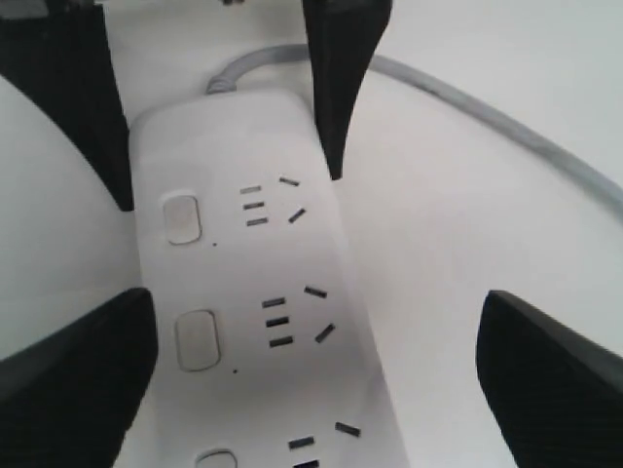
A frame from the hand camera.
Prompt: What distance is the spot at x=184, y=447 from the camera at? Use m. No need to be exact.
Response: 0.14 m

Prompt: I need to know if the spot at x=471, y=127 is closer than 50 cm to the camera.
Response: yes

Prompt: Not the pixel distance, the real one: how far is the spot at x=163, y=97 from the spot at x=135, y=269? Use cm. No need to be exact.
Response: 8 cm

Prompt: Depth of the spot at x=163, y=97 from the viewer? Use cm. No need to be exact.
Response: 22 cm

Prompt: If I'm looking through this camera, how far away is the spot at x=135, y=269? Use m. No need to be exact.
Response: 0.19 m

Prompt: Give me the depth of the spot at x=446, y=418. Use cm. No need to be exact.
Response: 17 cm

